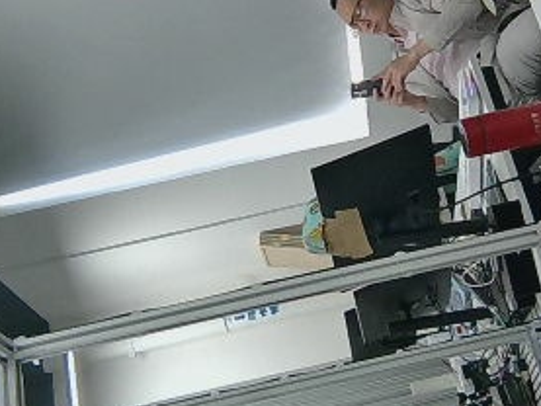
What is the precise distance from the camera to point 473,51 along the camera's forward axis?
2821mm

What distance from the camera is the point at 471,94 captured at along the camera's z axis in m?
2.337

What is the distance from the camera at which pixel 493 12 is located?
2.760 meters

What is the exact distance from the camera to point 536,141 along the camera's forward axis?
138.9 centimetres

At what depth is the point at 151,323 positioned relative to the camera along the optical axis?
1.504m

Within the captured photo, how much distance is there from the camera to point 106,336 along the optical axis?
4.946 feet

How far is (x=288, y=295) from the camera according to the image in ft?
4.870
